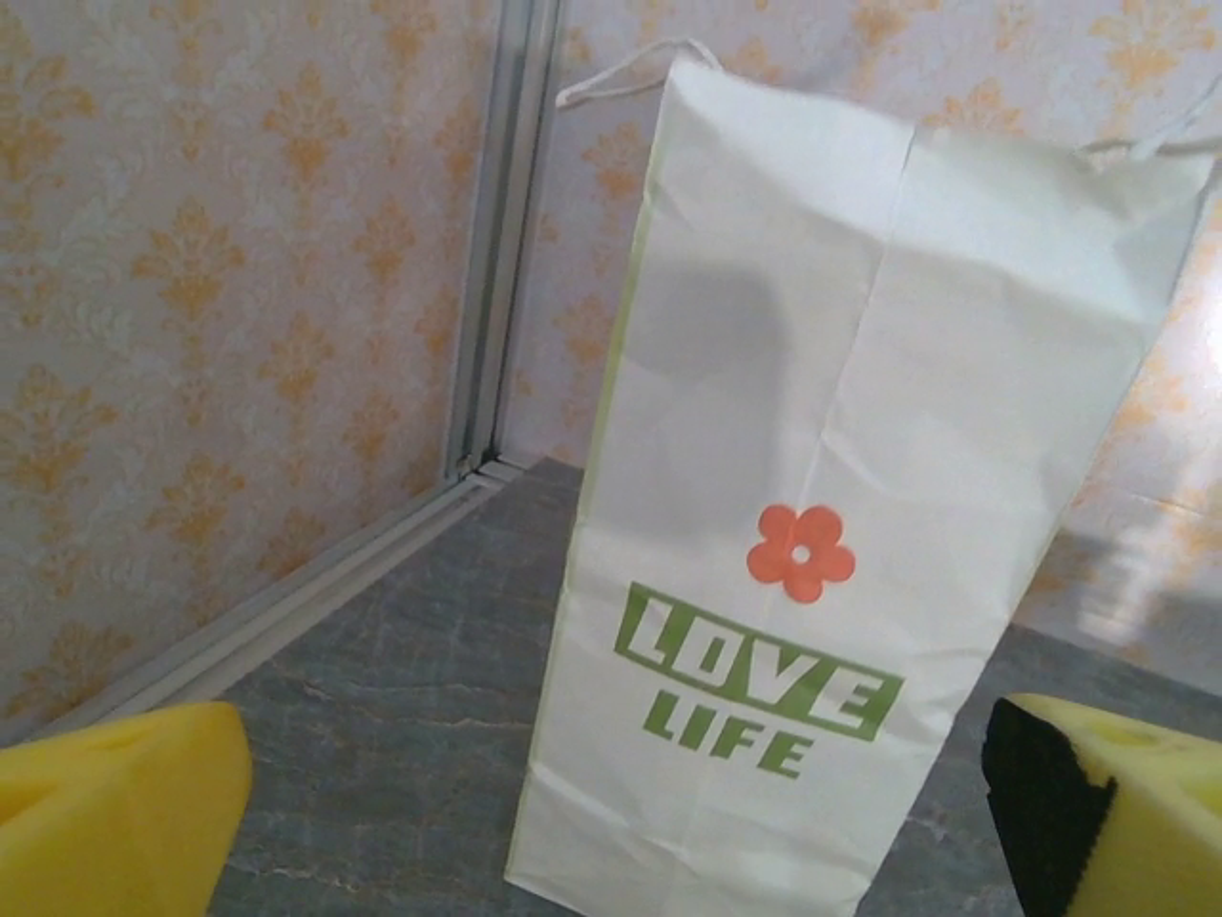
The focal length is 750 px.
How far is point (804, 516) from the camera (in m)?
0.18
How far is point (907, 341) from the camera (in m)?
0.16
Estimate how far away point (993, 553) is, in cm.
17.3
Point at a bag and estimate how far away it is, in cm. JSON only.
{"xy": [888, 325], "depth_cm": 16.3}
